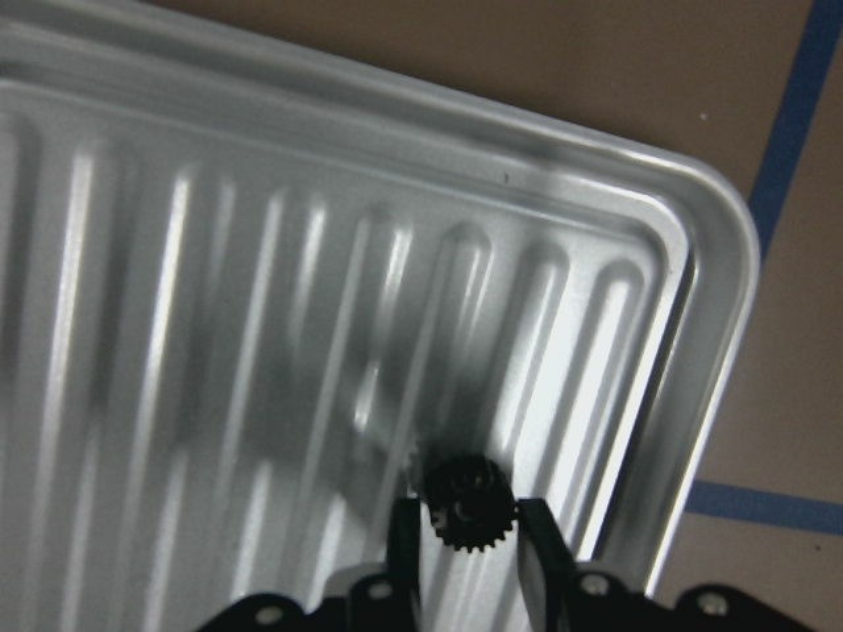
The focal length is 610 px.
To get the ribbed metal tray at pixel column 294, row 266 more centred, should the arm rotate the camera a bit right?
No.
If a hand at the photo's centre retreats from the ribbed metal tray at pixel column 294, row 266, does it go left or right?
Right.
